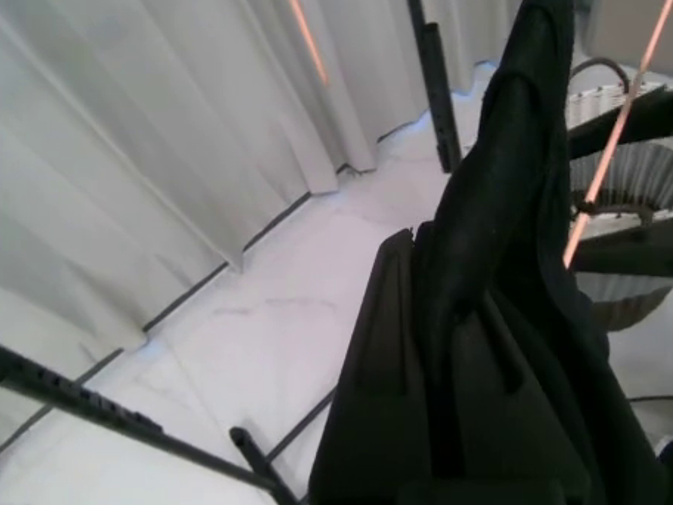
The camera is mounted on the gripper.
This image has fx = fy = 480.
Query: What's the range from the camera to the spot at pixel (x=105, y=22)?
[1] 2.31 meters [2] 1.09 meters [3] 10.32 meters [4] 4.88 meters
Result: [2]
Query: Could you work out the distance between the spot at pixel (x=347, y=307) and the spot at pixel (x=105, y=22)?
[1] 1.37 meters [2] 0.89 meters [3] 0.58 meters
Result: [2]
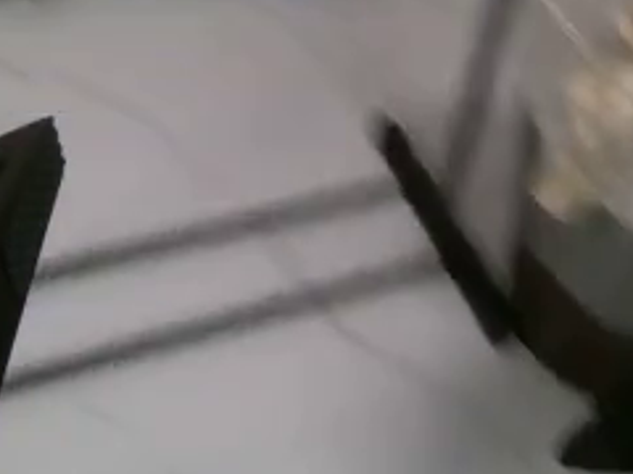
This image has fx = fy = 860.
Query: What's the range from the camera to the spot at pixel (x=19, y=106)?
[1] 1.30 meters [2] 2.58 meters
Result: [1]
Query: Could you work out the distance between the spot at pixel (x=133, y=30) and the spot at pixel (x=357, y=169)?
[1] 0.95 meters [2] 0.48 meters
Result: [2]
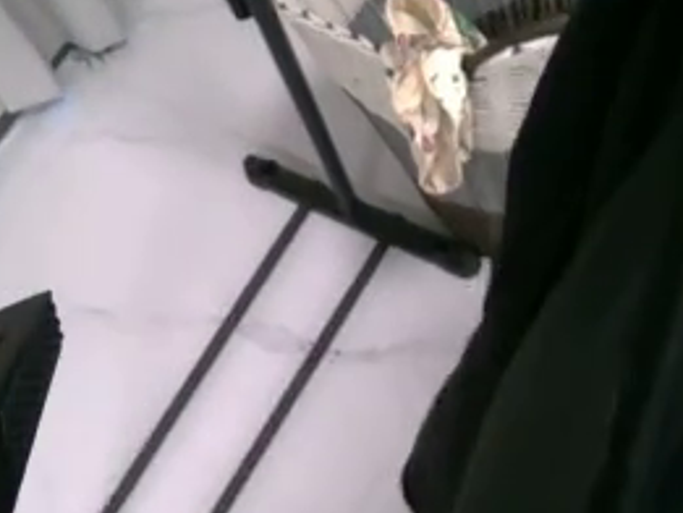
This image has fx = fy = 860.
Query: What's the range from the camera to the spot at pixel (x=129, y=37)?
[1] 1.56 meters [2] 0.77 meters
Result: [1]
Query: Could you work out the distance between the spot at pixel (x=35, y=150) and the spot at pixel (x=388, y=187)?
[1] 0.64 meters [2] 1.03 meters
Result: [1]
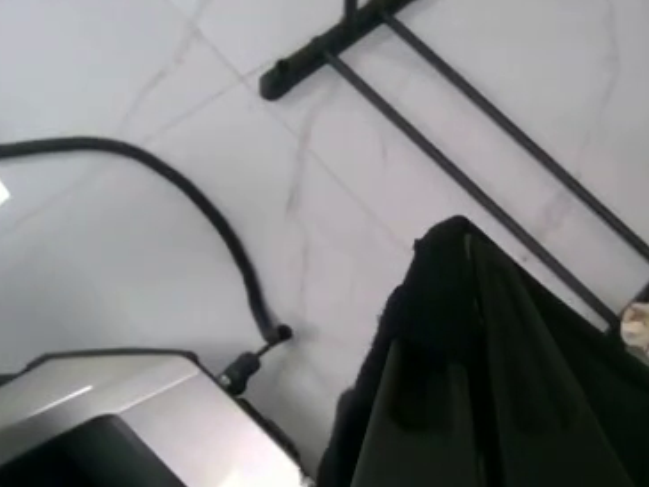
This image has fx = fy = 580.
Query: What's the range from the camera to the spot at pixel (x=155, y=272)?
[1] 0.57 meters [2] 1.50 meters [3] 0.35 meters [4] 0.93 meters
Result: [4]
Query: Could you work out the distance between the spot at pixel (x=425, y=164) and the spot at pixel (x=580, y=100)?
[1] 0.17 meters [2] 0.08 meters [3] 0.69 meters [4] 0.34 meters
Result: [4]
